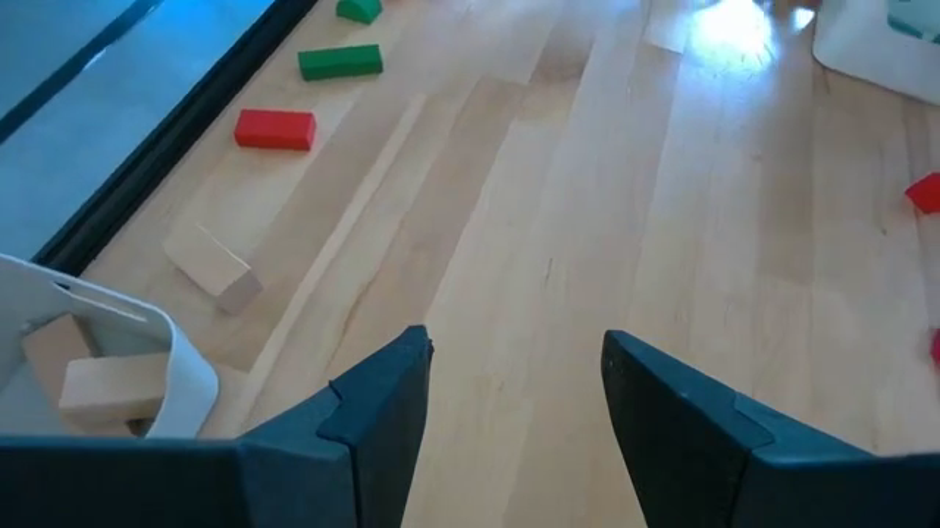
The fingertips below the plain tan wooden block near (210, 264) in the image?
Yes.
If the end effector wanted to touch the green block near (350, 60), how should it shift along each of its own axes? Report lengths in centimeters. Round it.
13 cm to the left, 9 cm up, 39 cm forward.
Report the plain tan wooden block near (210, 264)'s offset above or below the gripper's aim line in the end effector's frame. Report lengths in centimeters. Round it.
5 cm down.
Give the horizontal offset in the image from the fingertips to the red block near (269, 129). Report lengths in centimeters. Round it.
18 cm to the left.
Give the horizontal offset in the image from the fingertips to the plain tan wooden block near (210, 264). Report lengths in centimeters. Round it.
19 cm to the left.
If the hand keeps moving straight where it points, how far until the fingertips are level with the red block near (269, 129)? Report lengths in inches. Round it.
12 in.
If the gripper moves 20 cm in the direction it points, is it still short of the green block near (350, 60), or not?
Yes.
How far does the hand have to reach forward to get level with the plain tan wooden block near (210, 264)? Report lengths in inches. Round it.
8 in.
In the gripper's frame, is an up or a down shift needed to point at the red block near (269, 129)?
Up.
